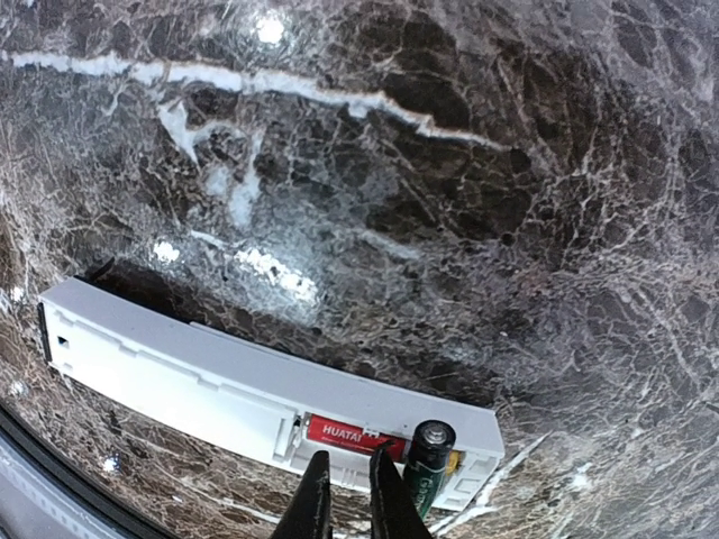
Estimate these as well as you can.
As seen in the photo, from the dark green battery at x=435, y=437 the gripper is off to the left.
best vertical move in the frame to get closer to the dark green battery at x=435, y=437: up
